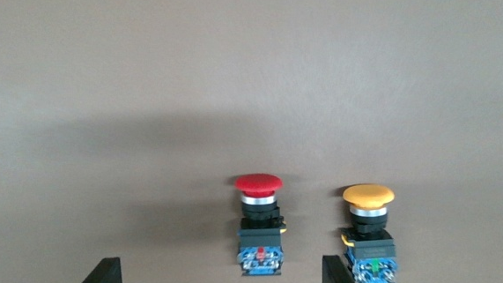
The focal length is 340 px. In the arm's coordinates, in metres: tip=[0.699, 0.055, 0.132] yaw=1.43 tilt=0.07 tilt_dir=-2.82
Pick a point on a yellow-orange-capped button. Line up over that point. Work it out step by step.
Yellow-orange-capped button: at (366, 196)
Going straight down, the gripper lands at: (235, 199)
Offset right in the picture ≈ 0.105 m
Offset up in the picture ≈ 0.007 m
Picture right, in the arm's axes = (cos(yaw), sin(yaw)) = (cos(1.43), sin(1.43)) = (0.140, 0.990)
Picture up, in the arm's axes = (-sin(yaw), cos(yaw)) = (-0.990, 0.140)
Move = offset right · picture right + offset up · picture up = 0.105 · (0.140, 0.990) + 0.007 · (-0.990, 0.140) = (0.008, 0.105) m
Goal = tip + move = (0.699, 0.055) + (0.008, 0.105) = (0.707, 0.160) m
Length of the move = √(0.008² + 0.105²) = 0.105 m
Lined up to begin with (within 0.02 m)? 0.105 ≥ 0.02, so no
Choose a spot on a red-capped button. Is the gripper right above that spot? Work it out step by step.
Red-capped button: at (256, 185)
Going straight down, the gripper lands at: (235, 199)
Offset right in the picture ≈ 0.018 m
Offset up in the picture ≈ 0.017 m
Picture right, in the arm's axes = (cos(yaw), sin(yaw)) = (cos(1.43), sin(1.43)) = (0.140, 0.990)
Picture up, in the arm's axes = (-sin(yaw), cos(yaw)) = (-0.990, 0.140)
Move = offset right · picture right + offset up · picture up = 0.018 · (0.140, 0.990) + 0.017 · (-0.990, 0.140) = (-0.014, 0.020) m
Goal = tip + move = (0.699, 0.055) + (-0.014, 0.020) = (0.685, 0.075) m
Length of the move = √((-0.014)² + 0.020²) = 0.024 m
Lined up (within 0.02 m)? 0.024 ≥ 0.02, so no
